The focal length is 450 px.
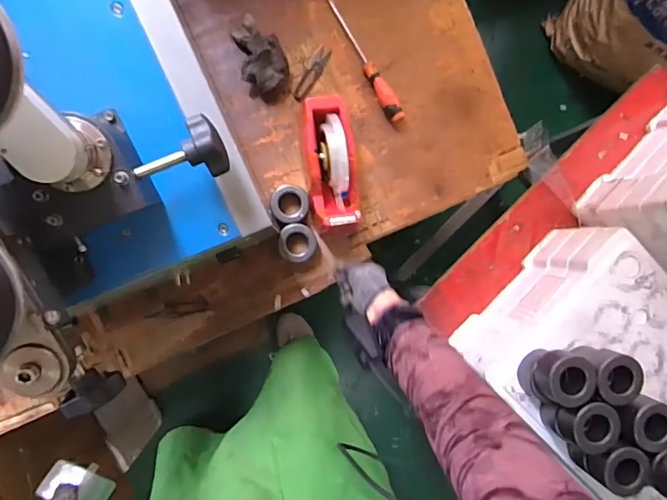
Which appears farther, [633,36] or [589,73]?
[589,73]

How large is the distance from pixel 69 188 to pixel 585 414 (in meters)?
0.61

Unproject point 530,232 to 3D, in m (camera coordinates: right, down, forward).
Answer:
(0.329, -0.028, 0.742)

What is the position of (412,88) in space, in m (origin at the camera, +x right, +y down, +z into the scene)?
(0.133, -0.269, 0.760)

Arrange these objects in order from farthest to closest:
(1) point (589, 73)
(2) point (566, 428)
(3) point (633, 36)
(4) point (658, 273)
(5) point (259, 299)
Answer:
1. (1) point (589, 73)
2. (3) point (633, 36)
3. (5) point (259, 299)
4. (4) point (658, 273)
5. (2) point (566, 428)

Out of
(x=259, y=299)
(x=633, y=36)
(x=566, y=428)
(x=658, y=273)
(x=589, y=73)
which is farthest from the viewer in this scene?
(x=589, y=73)

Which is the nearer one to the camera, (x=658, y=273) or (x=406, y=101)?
(x=658, y=273)

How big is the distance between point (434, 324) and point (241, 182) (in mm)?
386

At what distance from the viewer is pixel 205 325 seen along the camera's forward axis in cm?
74.6

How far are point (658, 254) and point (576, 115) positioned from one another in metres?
0.92

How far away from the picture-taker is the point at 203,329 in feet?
2.45

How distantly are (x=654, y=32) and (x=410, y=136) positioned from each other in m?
0.81

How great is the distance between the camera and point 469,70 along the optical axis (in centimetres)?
76.5

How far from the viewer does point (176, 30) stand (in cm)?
53.1

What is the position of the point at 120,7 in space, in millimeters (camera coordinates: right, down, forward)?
(-231, -263, 513)

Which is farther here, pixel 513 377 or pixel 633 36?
pixel 633 36

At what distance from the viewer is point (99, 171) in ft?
1.51

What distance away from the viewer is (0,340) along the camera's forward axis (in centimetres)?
35.8

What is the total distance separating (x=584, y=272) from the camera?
23.56 inches

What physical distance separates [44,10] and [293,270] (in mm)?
451

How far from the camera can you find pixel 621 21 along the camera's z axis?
1167 millimetres

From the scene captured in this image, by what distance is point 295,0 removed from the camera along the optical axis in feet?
2.46

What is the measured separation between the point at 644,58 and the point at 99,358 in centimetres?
141.4
